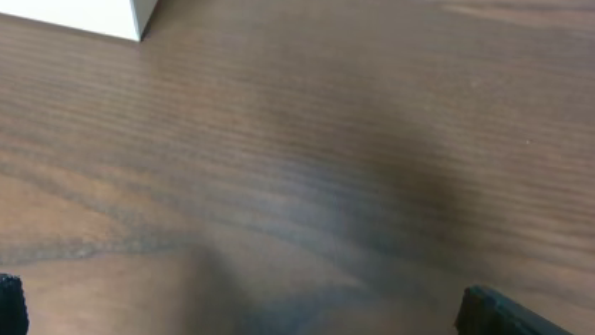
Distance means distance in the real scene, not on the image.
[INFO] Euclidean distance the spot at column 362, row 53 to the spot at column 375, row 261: 12 centimeters
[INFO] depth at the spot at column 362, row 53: 26 centimeters
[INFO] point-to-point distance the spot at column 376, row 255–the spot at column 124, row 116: 13 centimeters
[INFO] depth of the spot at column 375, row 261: 20 centimeters
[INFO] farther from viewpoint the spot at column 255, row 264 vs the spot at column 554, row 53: the spot at column 554, row 53
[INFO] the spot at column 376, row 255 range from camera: 21 centimeters
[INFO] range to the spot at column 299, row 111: 24 centimeters
